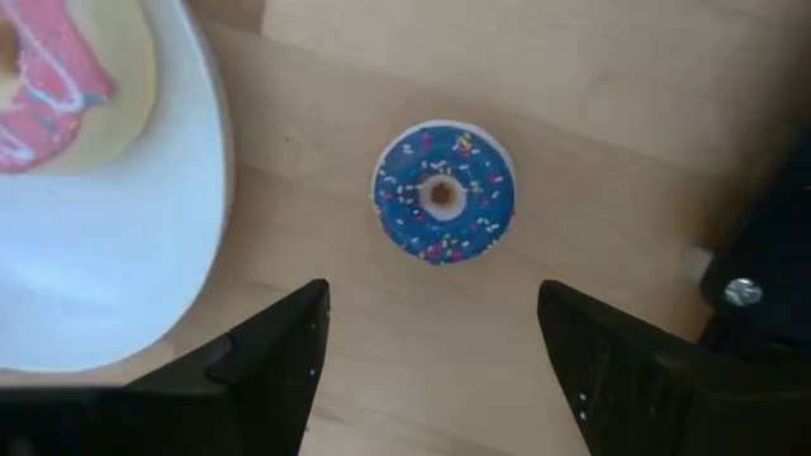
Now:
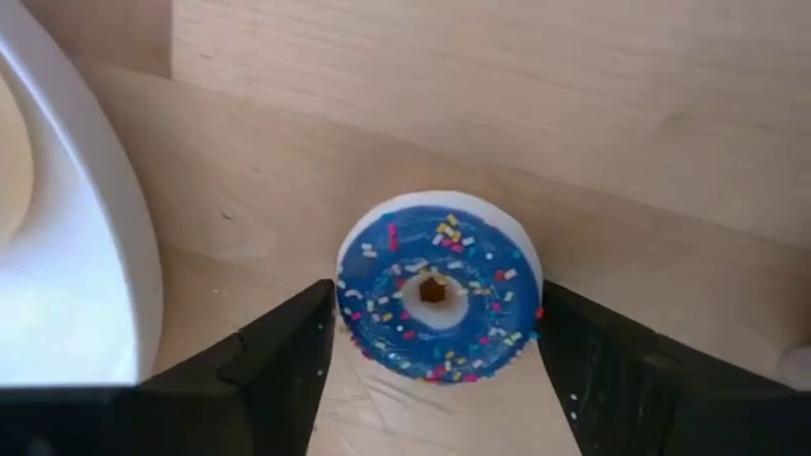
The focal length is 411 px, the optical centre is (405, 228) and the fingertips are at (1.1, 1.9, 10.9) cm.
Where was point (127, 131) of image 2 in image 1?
[227, 76]
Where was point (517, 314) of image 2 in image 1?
[499, 209]
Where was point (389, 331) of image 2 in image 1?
[408, 213]
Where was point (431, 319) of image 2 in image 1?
[436, 213]
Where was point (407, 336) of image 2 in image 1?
[419, 219]
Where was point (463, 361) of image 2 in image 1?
[455, 241]
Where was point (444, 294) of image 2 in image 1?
[449, 195]
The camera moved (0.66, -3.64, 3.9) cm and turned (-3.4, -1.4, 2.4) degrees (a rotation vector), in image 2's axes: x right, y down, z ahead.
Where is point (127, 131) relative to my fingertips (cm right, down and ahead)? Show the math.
Same point in image 1: (227, 76)
Lens distortion: small
Corrected for the turn = (227, 76) rotated by (3.4, 1.4, -2.4) degrees = (228, 57)
Parallax in x = 228 - 127 = 101 px
Pixels from centre = 228 - 405 = -177 px
Depth = (focal length * move right - pixels from centre * move ahead) / parallax = (411 * 0.66 - (-177) * 3.9) / 101 = (271.26 - (-690.3)) / 101 = 961.56 / 101 = 9.5 cm
Right of the camera = (x - centre x) * depth / focal length = (127 - 405) * 9.5 / 411 = -6.4 cm
Down from the camera = (y - centre y) * depth / focal length = (131 - 228) * 9.5 / 411 = -2.2 cm
Offset = (right, down, depth) - fingertips = (-6.4, -2.2, 9.5) - (1.1, 1.9, 10.9) = (-7.5, -4.1, -1.4) cm
Between the fingers? no
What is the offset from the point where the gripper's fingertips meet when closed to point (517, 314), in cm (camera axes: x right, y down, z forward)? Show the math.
Same point in image 1: (499, 209)
Lens distortion: small
Corrected for the turn = (499, 209) rotated by (3.4, 1.4, -2.4) degrees = (509, 180)
Parallax in y = 180 - 314 = -134 px
Pixels from centre = 180 - 228 = -48 px
Depth = (focal length * move down - pixels from centre * move ahead) / parallax = (411 * (-3.64) - (-48) * 3.9) / (-134) = (-1496.04 - (-187.2)) / (-134) = -1308.84 / (-134) = 9.8 cm
Right of the camera = (x - centre x) * depth / focal length = (517 - 405) * 9.8 / 411 = 2.7 cm
Down from the camera = (y - centre y) * depth / focal length = (314 - 228) * 9.8 / 411 = 2.1 cm
Offset = (right, down, depth) - fingertips = (2.7, 2.1, 9.8) - (1.1, 1.9, 10.9) = (1.6, 0.2, -1.1) cm
Between the fingers? yes
